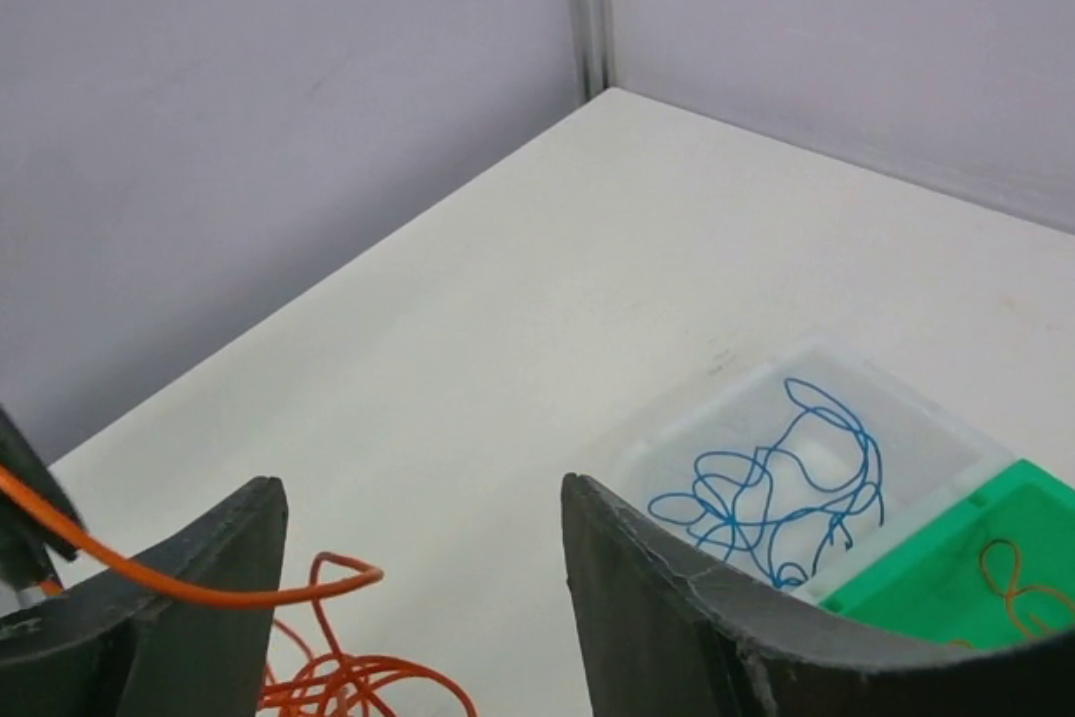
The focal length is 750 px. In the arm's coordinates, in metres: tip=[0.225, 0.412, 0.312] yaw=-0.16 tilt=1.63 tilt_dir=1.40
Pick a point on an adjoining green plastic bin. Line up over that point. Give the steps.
Adjoining green plastic bin: at (919, 596)
Spot straight below the gripper: below the image
Offset right in the image ~ 0.187 m
Offset up in the image ~ 0.090 m
Image right, in the arm's axes = (cos(yaw), sin(yaw)) = (cos(-0.16), sin(-0.16)) = (0.987, -0.159)
Image up, in the arm's axes = (-sin(yaw), cos(yaw)) = (0.159, 0.987)
Move = offset right * image right + offset up * image up = 0.187 * (0.987, -0.159) + 0.090 * (0.159, 0.987) = (0.199, 0.059) m
New position = tip + move = (0.225, 0.412) + (0.199, 0.059) = (0.424, 0.471) m
Length of the move = sqrt(0.199**2 + 0.059**2) = 0.208 m
Lined up to begin with (within 0.02 m)? 0.208 >= 0.02, so no
